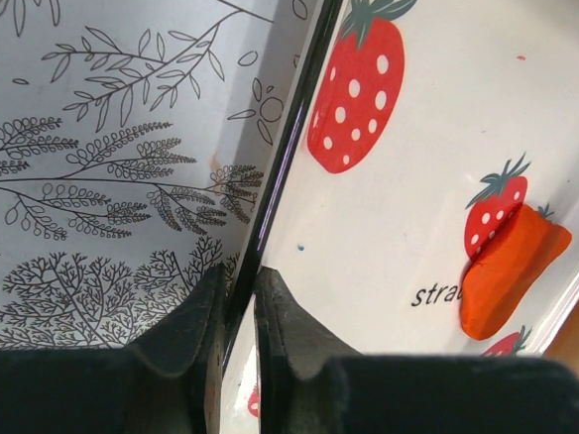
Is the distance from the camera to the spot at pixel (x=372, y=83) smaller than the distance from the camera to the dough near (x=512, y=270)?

Yes

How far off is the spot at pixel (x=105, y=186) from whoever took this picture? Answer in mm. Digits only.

114

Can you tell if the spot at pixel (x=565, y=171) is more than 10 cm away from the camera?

Yes

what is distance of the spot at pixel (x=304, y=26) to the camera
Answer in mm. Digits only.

125

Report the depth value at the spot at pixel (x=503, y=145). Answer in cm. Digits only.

20.8

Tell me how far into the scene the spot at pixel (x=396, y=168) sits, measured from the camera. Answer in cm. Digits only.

17.5

